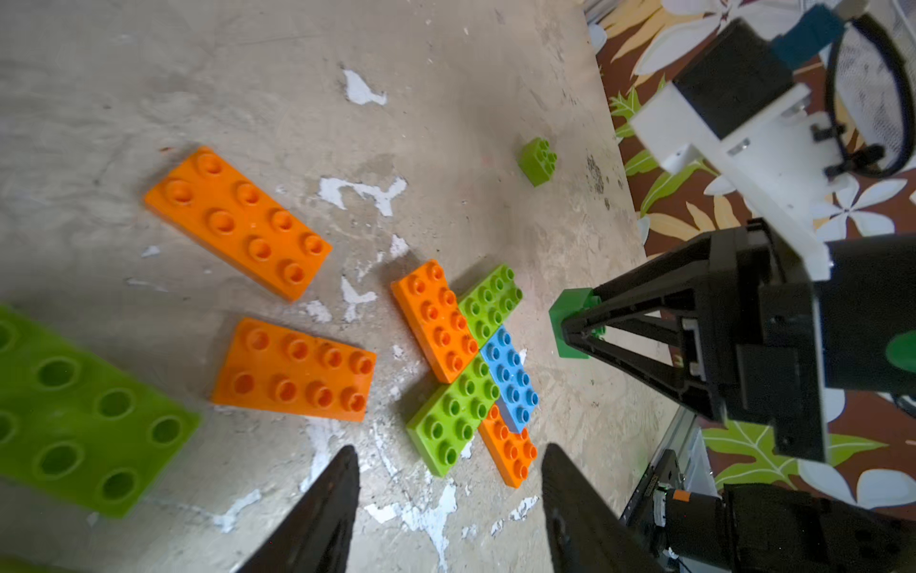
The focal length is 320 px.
### If the camera fired its flash, would the lime green brick at x=93, y=432 catch more of that light than the blue brick at x=516, y=402?
A) no B) yes
B) yes

### If a bug swapped left and right in a detector, which object would it wrongly call the left one, the orange brick at x=205, y=197 or the blue brick at x=516, y=402?
A) the blue brick B) the orange brick
A) the blue brick

### Holding the blue brick at x=516, y=402 still, which way must the gripper be shifted, left or right as the camera sees it, to end up at the blue brick at x=516, y=402?
A) right B) left
A) right

### Measuring x from the photo's centre, increasing to the left, is the orange brick at x=205, y=197's horizontal error negative or positive?
A) negative B) positive
B) positive

### Sorting objects by depth in ascending order, with depth measured from the camera, which comes first, the blue brick at x=516, y=402 or the orange brick at x=205, y=197?
A) the orange brick B) the blue brick
A) the orange brick

